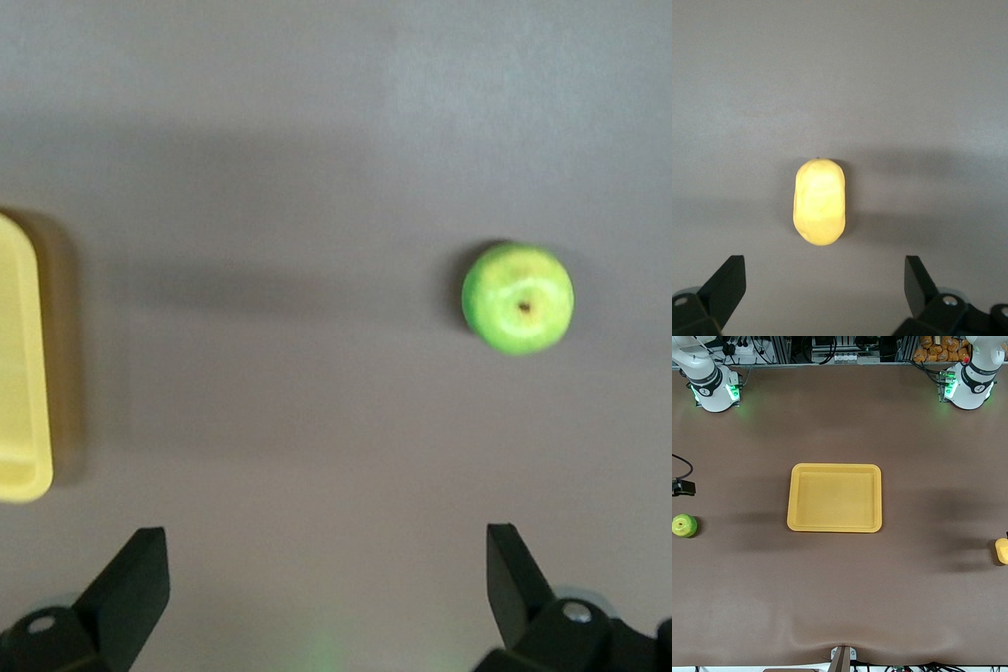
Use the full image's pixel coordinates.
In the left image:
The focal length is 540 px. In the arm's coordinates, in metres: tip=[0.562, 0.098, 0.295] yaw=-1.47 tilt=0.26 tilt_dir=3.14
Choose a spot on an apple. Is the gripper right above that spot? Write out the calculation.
Apple: at (517, 297)
Spot straight below the gripper: (355, 279)
Error right in the image ≈ 0.115 m
Error up in the image ≈ 0.002 m
Image right, in the arm's axes = (cos(yaw), sin(yaw)) = (cos(-1.47), sin(-1.47)) = (0.101, -0.995)
Image up, in the arm's axes = (-sin(yaw), cos(yaw)) = (0.995, 0.101)
Move = error right * image right + error up * image up = 0.115 * (0.101, -0.995) + 0.002 * (0.995, 0.101) = (0.014, -0.114) m
Target = tip + move = (0.562, 0.098) + (0.014, -0.114) = (0.576, -0.016) m
Length of the move = sqrt(0.014^2 + (-0.114)^2) = 0.115 m
Lined up (within 0.02 m)? 0.115 >= 0.02, so no
